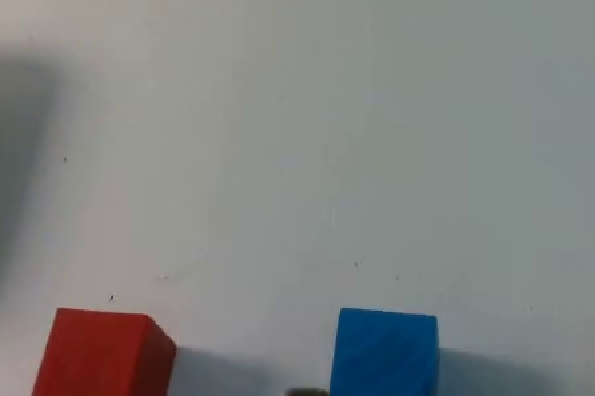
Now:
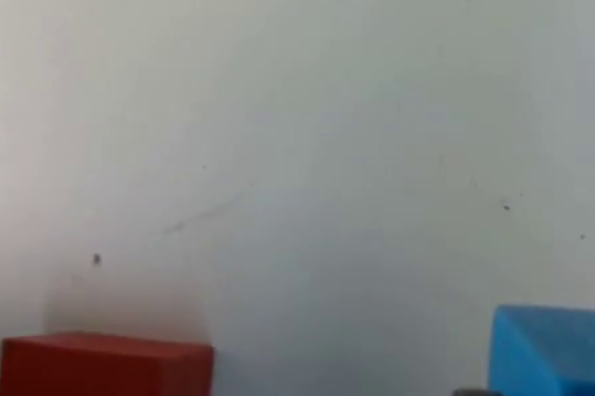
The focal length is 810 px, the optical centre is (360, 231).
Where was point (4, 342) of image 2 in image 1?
[57, 309]
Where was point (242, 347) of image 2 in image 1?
[194, 346]
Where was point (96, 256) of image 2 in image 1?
[112, 296]
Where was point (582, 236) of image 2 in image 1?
[397, 280]
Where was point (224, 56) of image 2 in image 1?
[202, 186]
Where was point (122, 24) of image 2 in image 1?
[145, 169]
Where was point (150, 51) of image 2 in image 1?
[159, 183]
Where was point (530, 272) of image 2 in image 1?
[367, 300]
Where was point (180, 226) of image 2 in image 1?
[165, 276]
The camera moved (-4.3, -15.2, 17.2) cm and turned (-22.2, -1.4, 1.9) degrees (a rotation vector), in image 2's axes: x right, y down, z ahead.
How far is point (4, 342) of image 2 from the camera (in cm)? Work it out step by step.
Match in image 1: (57, 309)
Lens distortion: small
Without the rotation = (57, 309) rotated by (22.2, 1.4, -1.9) degrees = (66, -1)
Shift in y = -1 - 342 = -343 px
Pixels from centre = -1 - 231 = -232 px
Depth = (focal length * move down - pixels from centre * move ahead) / shift = (810 * (-15.2) - (-232) * 17.2) / (-343) = (-12312 - (-3990.4)) / (-343) = -8321.6 / (-343) = 24.3 cm
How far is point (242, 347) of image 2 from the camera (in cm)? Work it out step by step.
Match in image 1: (194, 346)
Lens distortion: small
Without the rotation = (194, 346) rotated by (22.2, 1.4, -1.9) degrees = (210, 33)
Shift in y = 33 - 347 = -314 px
Pixels from centre = 33 - 231 = -198 px
Depth = (focal length * move down - pixels from centre * move ahead) / shift = (810 * (-15.2) - (-198) * 17.2) / (-314) = (-12312 - (-3405.6)) / (-314) = -8906.4 / (-314) = 28.4 cm
